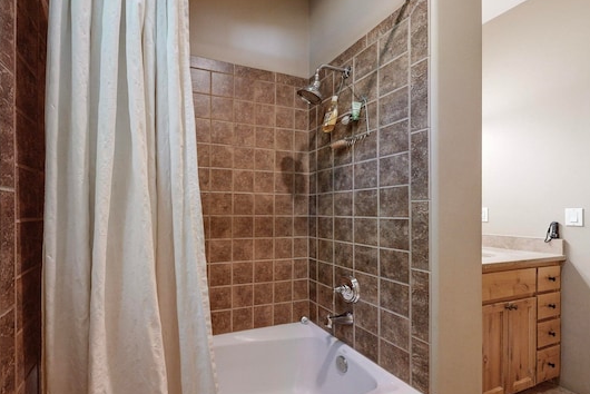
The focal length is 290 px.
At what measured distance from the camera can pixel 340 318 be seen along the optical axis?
1568mm

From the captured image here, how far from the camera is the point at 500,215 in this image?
7.79ft

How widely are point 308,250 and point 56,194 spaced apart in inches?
56.0

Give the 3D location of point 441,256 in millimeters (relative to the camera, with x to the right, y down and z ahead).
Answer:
(537, 222, 1093)

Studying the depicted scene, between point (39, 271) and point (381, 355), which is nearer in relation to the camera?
point (39, 271)

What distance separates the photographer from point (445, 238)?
111 centimetres

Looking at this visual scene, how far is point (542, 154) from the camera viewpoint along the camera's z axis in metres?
2.13

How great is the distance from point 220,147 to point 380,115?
0.89m

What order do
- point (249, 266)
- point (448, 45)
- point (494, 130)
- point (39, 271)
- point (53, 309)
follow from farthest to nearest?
point (494, 130), point (249, 266), point (448, 45), point (39, 271), point (53, 309)

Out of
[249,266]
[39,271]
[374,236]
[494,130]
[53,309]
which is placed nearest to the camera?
[53,309]

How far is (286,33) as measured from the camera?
1960 mm

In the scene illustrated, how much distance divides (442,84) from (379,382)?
1.23m

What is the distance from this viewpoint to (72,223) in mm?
787

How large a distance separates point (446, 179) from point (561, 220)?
1.50m

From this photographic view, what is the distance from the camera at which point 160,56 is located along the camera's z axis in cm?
94

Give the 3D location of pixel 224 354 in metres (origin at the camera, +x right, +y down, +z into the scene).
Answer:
(-0.40, 0.88, 1.59)

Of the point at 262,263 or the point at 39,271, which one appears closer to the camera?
the point at 39,271

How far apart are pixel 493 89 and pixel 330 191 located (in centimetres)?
176

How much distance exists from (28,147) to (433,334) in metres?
1.44

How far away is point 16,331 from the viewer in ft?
2.24

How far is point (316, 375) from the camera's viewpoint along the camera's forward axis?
5.42 ft

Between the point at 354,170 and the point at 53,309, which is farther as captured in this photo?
the point at 354,170

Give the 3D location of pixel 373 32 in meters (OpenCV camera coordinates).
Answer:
(0.37, -0.78, 1.45)
